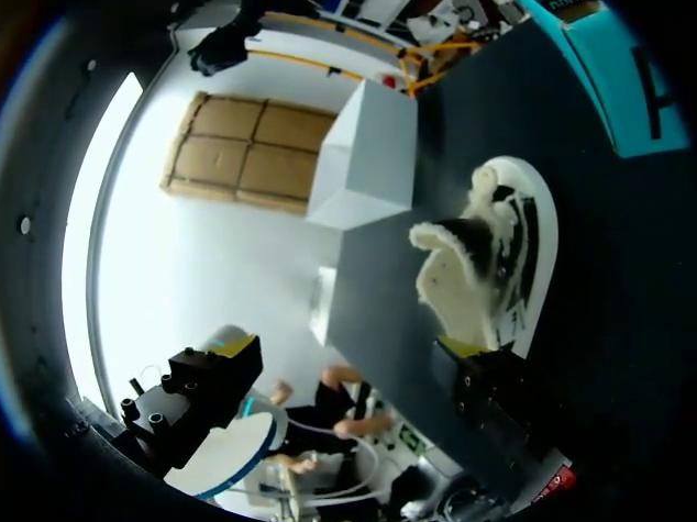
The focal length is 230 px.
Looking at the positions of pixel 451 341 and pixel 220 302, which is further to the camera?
pixel 220 302

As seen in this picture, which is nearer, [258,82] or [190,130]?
[190,130]

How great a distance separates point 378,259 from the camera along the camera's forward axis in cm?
52.7

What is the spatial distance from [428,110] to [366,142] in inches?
6.76

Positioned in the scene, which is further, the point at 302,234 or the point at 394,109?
the point at 302,234

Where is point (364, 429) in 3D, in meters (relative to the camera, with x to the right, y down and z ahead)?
(0.097, 1.021, 1.147)

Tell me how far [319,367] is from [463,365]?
1.730 metres

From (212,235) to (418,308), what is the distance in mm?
1447

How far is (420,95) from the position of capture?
437 millimetres

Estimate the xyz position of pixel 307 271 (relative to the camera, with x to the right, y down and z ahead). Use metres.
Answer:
(-0.280, 0.074, 1.573)

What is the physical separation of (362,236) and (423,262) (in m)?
0.290

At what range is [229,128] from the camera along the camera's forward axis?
4.170 feet

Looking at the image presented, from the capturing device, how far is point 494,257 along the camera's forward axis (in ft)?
0.497

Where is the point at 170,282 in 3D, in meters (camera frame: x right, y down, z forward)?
(-1.210, 0.153, 1.252)

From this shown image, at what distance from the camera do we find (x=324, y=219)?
2.104 ft

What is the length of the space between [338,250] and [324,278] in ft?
0.963

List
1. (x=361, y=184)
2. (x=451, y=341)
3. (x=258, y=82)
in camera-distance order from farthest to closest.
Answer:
(x=258, y=82), (x=361, y=184), (x=451, y=341)

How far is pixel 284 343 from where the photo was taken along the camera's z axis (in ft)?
4.988

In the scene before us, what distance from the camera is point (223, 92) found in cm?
133.3

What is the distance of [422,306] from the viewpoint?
1.168 feet

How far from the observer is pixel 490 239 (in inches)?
6.21

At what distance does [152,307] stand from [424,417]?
1.750 m

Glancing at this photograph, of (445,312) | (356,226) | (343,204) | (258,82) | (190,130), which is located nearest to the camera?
(445,312)
